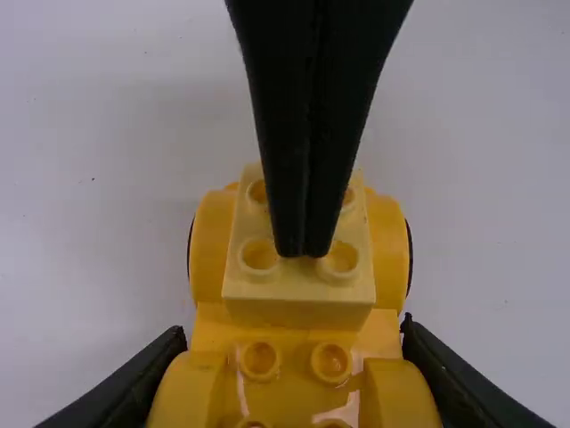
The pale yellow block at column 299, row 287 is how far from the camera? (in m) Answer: It's about 0.072 m away.
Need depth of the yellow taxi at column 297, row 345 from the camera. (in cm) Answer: Approximately 8.0 cm.
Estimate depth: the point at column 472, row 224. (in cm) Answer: About 12.9 cm.
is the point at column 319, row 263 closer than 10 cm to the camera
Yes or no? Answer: Yes.
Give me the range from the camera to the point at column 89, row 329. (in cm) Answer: I'd estimate 10.5 cm.
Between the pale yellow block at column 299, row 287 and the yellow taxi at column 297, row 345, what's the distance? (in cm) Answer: Just about 1.7 cm.
